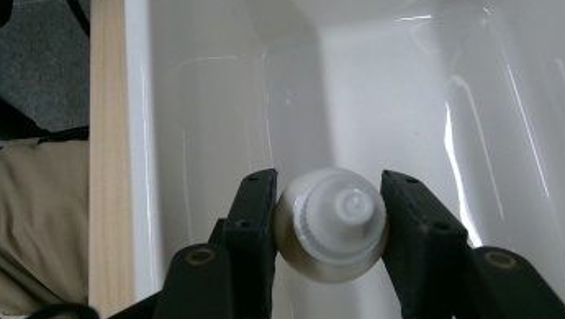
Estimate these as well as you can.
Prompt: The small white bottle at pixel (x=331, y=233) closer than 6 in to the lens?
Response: yes

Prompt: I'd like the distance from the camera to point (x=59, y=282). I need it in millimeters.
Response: 317

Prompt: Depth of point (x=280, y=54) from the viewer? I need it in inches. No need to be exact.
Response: 9

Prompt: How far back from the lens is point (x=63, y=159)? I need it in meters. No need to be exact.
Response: 0.33

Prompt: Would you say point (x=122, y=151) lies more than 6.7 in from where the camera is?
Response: yes

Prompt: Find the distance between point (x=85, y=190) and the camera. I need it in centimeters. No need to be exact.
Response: 32

